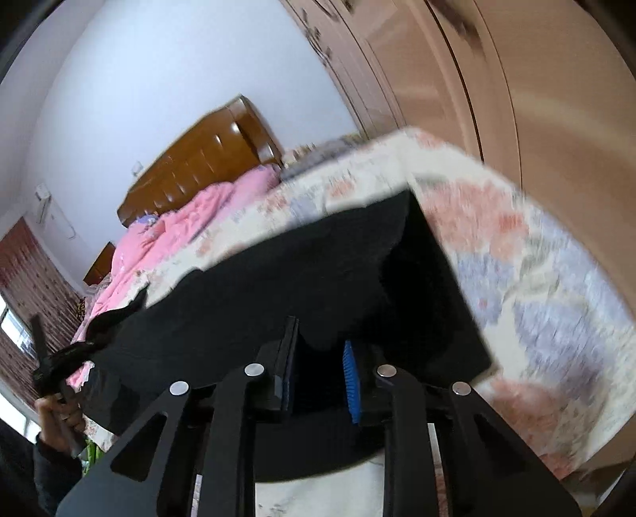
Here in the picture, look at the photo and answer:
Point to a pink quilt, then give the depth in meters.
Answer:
(191, 223), 1.180 meters

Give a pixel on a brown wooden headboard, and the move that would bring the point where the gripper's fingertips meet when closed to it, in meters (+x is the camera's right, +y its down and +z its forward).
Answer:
(207, 159), offset (-0.845, -0.823, 1.467)

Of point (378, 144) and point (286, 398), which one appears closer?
point (286, 398)

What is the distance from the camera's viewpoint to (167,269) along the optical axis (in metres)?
0.59

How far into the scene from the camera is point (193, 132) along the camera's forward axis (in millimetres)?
1501

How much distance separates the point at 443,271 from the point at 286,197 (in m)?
0.36

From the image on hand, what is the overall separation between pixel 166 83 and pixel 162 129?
1.343ft

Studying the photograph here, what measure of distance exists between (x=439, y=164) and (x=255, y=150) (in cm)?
159.5

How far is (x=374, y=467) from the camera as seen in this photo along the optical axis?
4.15 inches

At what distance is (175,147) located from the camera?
5.132 ft

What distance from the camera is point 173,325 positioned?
0.868 ft

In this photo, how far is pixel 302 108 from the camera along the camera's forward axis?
1.50 m

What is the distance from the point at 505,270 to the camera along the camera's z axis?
150 millimetres

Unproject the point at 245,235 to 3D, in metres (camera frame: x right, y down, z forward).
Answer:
(-0.137, -0.053, 0.437)

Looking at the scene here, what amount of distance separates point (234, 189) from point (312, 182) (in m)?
1.12

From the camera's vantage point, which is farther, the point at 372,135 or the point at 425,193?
the point at 372,135

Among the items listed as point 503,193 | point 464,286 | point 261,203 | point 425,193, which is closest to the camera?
point 464,286

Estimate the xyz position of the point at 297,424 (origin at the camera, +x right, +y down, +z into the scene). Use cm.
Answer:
(-1.4, 10.5, 13.6)

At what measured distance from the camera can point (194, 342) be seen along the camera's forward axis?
0.733ft

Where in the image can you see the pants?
(318, 271)
